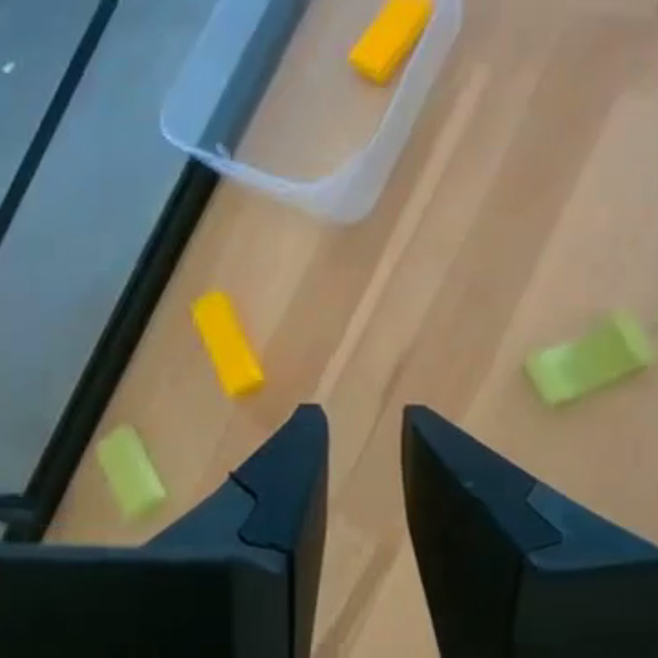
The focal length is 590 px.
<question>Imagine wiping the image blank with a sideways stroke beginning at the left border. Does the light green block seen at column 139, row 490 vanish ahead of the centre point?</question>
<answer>yes</answer>
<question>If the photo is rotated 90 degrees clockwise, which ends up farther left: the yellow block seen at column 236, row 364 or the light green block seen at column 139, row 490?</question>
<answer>the light green block</answer>
